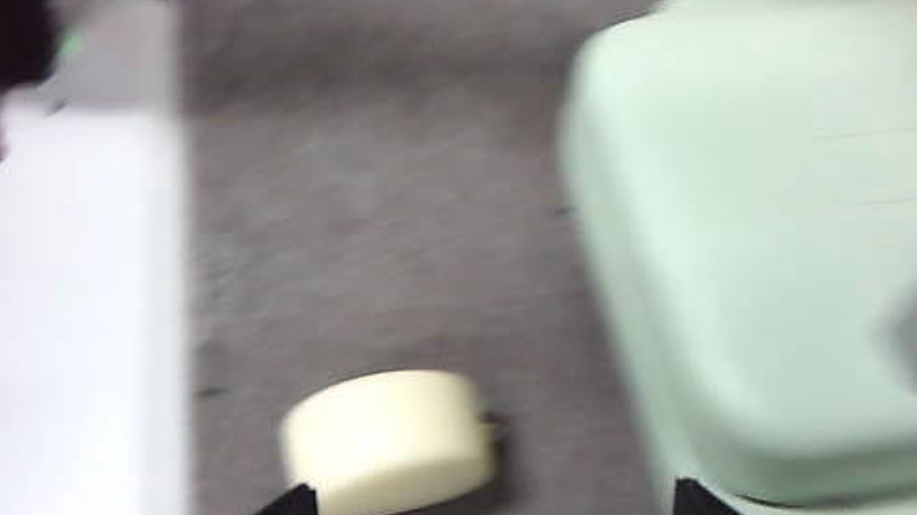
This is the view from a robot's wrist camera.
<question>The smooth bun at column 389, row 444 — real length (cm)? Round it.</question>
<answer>8cm.</answer>
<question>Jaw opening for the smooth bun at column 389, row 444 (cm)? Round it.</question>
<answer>5cm.</answer>
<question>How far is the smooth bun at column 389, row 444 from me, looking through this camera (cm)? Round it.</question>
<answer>25cm.</answer>
